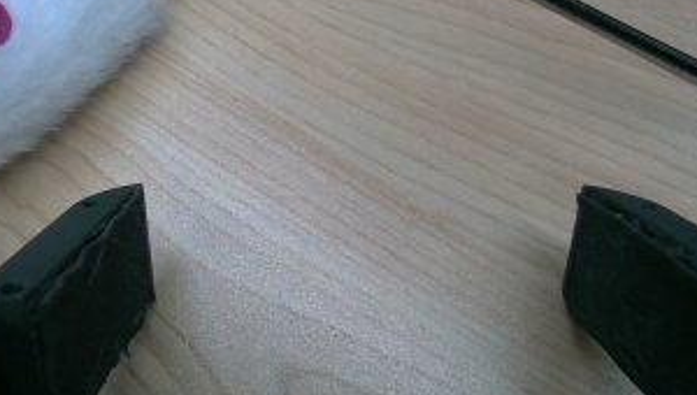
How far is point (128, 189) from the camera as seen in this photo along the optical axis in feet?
0.276

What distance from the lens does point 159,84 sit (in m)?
0.122

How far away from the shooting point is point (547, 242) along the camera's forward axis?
109 mm

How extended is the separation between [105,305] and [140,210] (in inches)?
0.72

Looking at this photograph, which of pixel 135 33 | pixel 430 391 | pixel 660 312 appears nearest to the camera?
pixel 660 312

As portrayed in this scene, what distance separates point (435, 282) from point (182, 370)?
52 mm

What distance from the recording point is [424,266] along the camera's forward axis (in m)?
0.105

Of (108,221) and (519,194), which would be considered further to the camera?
(519,194)

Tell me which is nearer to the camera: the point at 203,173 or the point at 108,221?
the point at 108,221

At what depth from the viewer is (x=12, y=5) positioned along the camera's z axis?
9.7cm

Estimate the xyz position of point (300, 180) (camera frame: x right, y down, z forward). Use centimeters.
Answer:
(-1.1, -0.4, 11.3)

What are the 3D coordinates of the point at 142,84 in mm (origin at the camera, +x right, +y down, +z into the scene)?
(-52, -28, 122)

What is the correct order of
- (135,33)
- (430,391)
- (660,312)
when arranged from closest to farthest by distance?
(660,312) → (430,391) → (135,33)

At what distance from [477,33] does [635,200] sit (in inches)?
2.69

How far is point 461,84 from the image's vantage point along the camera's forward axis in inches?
4.97

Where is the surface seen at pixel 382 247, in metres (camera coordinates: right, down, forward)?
(0.007, 0.010, 0.107)

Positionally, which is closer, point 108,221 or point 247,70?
point 108,221

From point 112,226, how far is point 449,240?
6.6cm

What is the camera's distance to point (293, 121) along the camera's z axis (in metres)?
0.119

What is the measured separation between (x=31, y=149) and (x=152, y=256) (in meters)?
0.042

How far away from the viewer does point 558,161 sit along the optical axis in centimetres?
11.8

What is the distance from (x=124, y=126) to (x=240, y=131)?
1.11 inches

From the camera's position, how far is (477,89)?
12.6 cm
